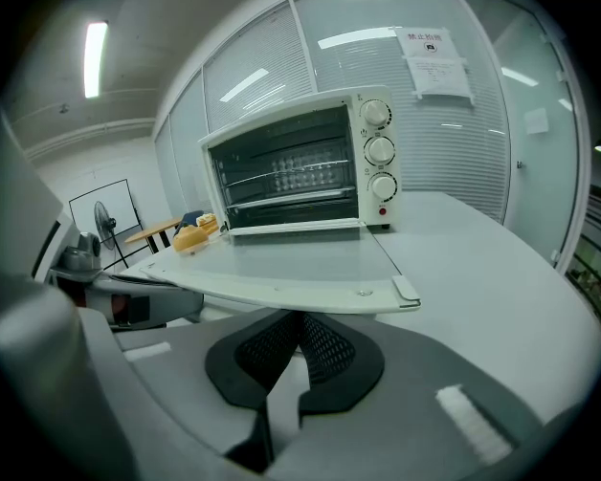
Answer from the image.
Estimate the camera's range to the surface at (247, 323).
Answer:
roughly 2.9 inches
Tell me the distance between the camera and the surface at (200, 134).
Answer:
roughly 43.1 inches
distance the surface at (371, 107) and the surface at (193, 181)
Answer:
roughly 78.9 inches
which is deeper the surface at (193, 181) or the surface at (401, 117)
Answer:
the surface at (193, 181)
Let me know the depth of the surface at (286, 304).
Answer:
roughly 3.9 inches
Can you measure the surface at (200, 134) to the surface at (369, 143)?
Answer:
roughly 68.6 inches
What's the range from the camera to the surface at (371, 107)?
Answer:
roughly 6.1 inches
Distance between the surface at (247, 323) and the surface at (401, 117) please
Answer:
roughly 36.5 inches
